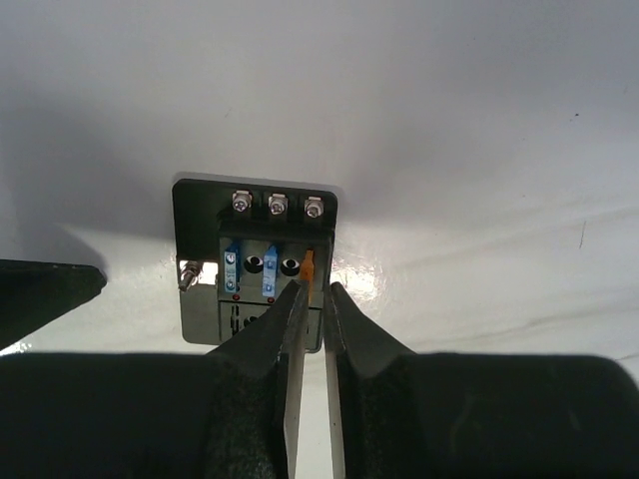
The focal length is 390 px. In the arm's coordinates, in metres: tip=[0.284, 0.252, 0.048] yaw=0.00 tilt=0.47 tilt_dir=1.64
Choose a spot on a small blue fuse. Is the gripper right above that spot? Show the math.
Small blue fuse: pixel (270, 274)
Spot straight below the gripper: (309, 273)
Offset right in the picture ≈ -0.016 m
Offset up in the picture ≈ 0.001 m
Picture right, in the arm's axes = (cos(yaw), sin(yaw)) = (cos(0.00), sin(0.00)) = (1.000, 0.000)
Picture up, in the arm's axes = (-sin(yaw), cos(yaw)) = (0.000, 1.000)
Move = offset right × picture right + offset up × picture up = -0.016 × (1.000, 0.000) + 0.001 × (0.000, 1.000) = (-0.016, 0.001) m
Target = tip + move = (0.284, 0.252) + (-0.016, 0.001) = (0.268, 0.253) m
Distance to move = √((-0.016)² + 0.001²) = 0.016 m
Lined up (within 0.02 m)? 0.016 < 0.02, so yes
